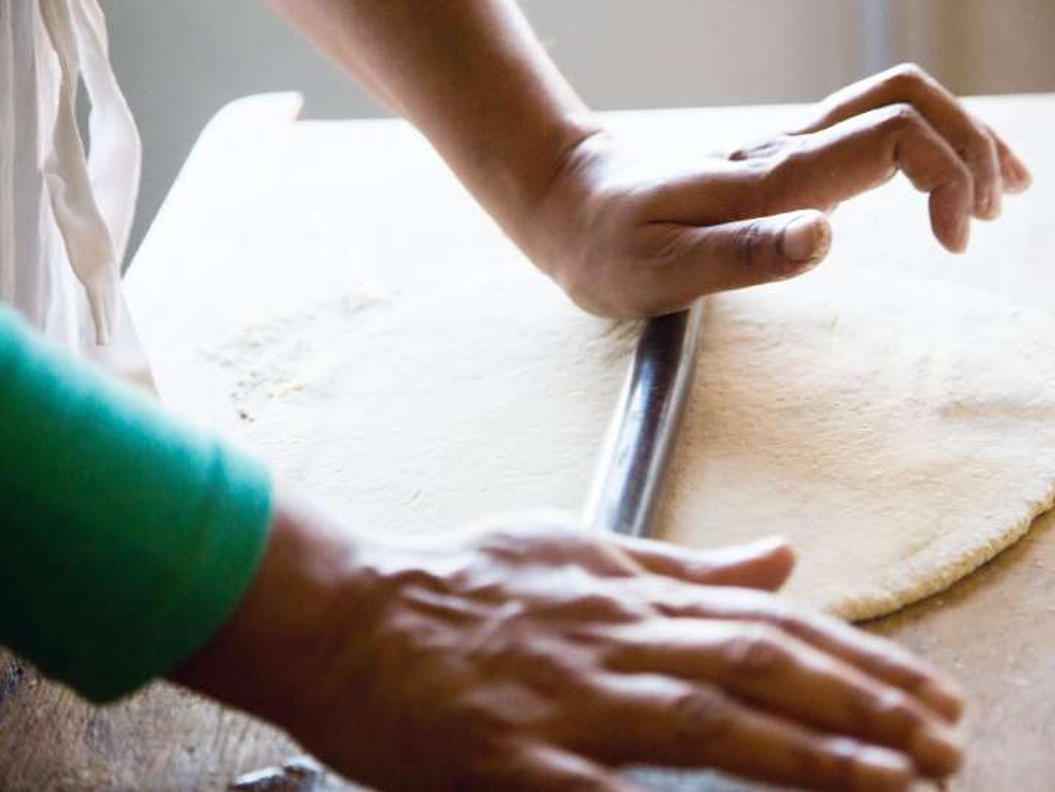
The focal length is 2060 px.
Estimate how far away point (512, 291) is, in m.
1.022
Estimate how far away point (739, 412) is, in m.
0.893
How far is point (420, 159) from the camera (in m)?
1.195
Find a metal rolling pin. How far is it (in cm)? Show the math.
Pixel: (644, 426)
Edges: (611, 529), (700, 300)
Size in pixels = √((700 - 611)² + (529 - 300)²) = 246 px
True size ≈ 10.0 cm
Depth = focal length × true size / size in pixels = 2060 × 10.0 / 246 = 83.7 cm
